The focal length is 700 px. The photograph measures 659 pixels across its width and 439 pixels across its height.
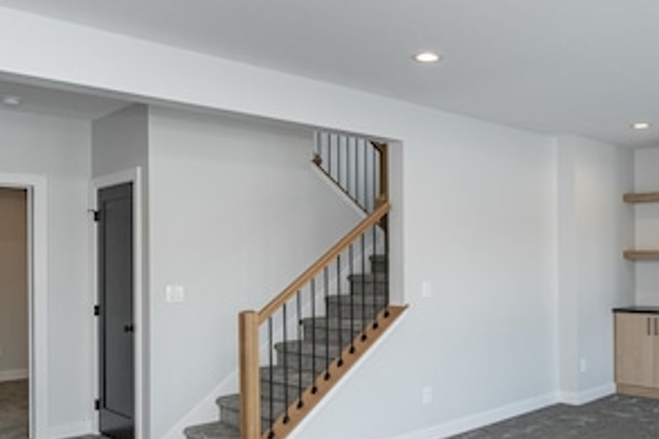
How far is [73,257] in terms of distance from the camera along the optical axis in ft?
20.9

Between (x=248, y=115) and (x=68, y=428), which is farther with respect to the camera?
(x=68, y=428)

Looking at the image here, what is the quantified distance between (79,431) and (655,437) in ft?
15.5

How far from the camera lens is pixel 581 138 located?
6.54 m

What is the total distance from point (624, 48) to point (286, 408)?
3139 mm

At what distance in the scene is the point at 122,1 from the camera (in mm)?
3519

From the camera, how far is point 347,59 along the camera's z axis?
14.0 feet

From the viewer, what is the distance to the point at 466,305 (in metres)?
5.74

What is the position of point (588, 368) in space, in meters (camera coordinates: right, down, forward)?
(2.53, 1.46, 6.44)

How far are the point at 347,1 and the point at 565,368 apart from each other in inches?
178

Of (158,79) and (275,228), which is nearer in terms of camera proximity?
(158,79)

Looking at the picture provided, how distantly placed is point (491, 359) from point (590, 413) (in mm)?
1077

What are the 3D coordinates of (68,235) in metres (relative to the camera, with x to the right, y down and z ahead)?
(-2.08, 0.15, 6.37)

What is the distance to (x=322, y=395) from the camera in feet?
15.8

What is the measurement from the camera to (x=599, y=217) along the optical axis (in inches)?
263

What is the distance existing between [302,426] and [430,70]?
8.01ft

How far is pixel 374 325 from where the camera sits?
17.1 feet

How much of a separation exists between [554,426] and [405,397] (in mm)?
1376

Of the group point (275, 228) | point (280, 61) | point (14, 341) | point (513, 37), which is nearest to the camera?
point (513, 37)

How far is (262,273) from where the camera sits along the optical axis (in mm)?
5995

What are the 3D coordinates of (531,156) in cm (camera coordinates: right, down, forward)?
(192, -60, 641)

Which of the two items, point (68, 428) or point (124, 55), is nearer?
point (124, 55)

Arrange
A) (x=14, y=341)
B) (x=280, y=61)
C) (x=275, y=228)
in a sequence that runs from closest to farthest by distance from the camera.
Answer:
1. (x=280, y=61)
2. (x=275, y=228)
3. (x=14, y=341)
